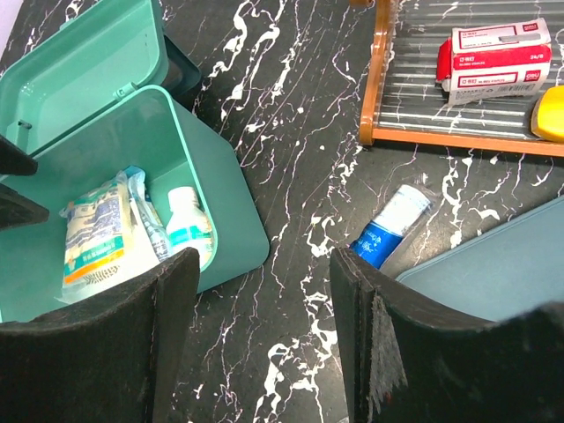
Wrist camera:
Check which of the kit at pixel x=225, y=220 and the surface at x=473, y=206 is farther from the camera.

The surface at x=473, y=206

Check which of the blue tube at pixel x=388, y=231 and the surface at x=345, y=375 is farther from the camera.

The blue tube at pixel x=388, y=231

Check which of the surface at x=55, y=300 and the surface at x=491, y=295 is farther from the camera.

The surface at x=55, y=300

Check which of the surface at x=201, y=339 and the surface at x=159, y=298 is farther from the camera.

The surface at x=201, y=339

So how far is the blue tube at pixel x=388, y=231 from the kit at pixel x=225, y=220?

~5.3 inches

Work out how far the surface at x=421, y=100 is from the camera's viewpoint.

~12.8 inches

